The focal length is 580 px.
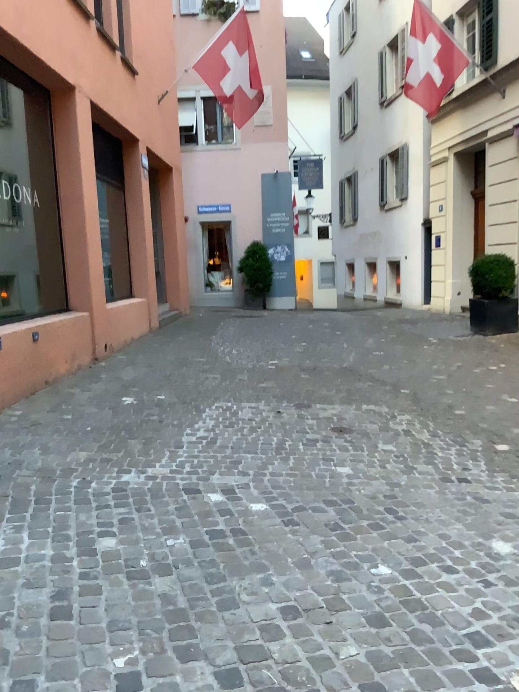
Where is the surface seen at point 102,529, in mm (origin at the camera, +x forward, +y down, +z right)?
(2701, 897, -730)

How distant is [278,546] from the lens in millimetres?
2660

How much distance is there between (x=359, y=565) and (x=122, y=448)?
6.35ft

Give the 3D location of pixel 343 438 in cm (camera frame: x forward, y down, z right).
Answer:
(435, 75, 64)

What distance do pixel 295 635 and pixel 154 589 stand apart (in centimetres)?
58

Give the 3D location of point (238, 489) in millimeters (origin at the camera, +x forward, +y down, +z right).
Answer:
(3312, 867, -118)

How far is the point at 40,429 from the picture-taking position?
421cm

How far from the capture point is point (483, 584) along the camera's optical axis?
7.95 ft

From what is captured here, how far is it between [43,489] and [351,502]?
5.55 feet

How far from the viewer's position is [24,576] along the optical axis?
2.27 meters

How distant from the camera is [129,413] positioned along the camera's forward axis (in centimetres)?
472

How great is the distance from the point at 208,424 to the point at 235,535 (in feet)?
6.03

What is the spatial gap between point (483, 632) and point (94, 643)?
1.37 meters

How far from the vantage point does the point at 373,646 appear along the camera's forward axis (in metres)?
1.99

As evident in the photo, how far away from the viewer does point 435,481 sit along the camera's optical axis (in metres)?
3.58

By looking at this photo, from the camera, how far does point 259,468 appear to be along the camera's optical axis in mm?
3682

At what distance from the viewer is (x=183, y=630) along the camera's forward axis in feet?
6.59
